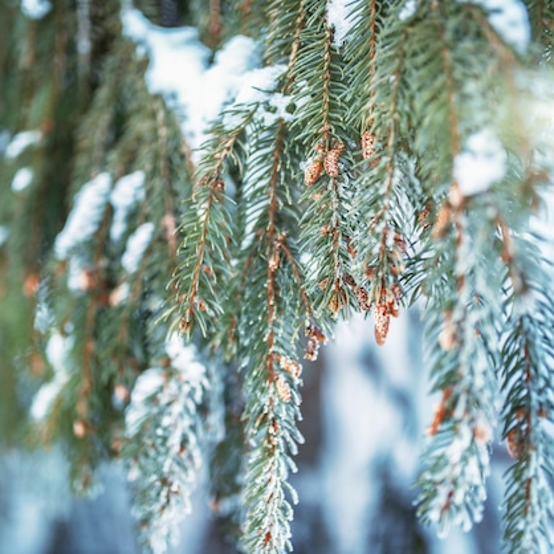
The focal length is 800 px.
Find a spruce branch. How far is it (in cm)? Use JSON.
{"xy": [461, 371], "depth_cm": 31.7}
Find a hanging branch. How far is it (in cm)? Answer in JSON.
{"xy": [529, 400], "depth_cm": 37.6}
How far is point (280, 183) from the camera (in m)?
0.415
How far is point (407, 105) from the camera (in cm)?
34.9
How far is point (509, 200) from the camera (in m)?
0.324
